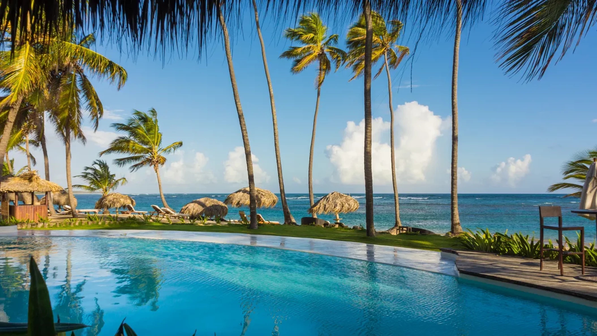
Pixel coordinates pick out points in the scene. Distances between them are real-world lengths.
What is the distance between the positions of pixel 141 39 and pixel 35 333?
0.91 metres

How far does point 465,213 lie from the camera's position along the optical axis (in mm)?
39938

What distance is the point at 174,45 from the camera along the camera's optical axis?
1.23 m

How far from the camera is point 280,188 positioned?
638 inches

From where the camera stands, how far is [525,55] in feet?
6.77

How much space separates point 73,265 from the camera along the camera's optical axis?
703cm

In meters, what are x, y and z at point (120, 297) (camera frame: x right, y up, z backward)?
(-2.46, -1.79, -5.25)

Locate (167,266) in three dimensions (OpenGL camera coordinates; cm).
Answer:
(-242, -182, -701)

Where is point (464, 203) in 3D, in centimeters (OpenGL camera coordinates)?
(2483, -530, -5700)

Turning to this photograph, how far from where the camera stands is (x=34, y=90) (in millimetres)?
13148

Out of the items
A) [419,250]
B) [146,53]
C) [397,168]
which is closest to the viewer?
[146,53]

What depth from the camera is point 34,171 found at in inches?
610

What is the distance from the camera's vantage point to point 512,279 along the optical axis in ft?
16.7

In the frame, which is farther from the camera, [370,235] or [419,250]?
[370,235]

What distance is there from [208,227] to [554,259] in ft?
32.9

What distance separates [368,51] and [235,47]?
32.2 feet

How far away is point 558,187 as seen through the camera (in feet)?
37.4

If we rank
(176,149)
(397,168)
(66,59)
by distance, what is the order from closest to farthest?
1. (66,59)
2. (176,149)
3. (397,168)

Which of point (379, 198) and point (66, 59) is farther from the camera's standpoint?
point (379, 198)

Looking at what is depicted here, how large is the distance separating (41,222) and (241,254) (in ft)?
31.1

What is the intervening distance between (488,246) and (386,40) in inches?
439

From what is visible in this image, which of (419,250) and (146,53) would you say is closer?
(146,53)

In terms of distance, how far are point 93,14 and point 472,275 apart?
19.2 ft
